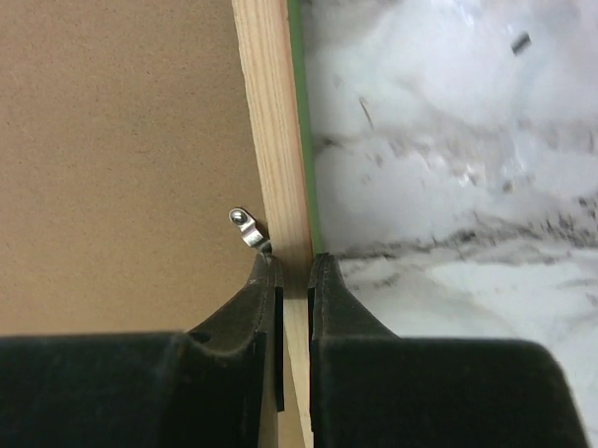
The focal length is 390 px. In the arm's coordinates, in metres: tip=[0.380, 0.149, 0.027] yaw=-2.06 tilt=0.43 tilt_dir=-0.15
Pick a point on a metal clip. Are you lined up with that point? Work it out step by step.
Metal clip: pixel (240, 216)
Where the gripper would land: (305, 254)
Error right in the picture ≈ -0.023 m
Error up in the picture ≈ 0.018 m
Picture right, in the arm's axes = (cos(yaw), sin(yaw)) = (cos(-2.06), sin(-2.06)) = (-0.470, -0.883)
Picture up, in the arm's axes = (-sin(yaw), cos(yaw)) = (0.883, -0.470)
Move = error right · picture right + error up · picture up = -0.023 · (-0.470, -0.883) + 0.018 · (0.883, -0.470) = (0.027, 0.012) m
Target = tip + move = (0.380, 0.149) + (0.027, 0.012) = (0.407, 0.161) m
Length of the move = √(0.027² + 0.012²) = 0.030 m
Lined up (within 0.02 m)? 0.030 ≥ 0.02, so no
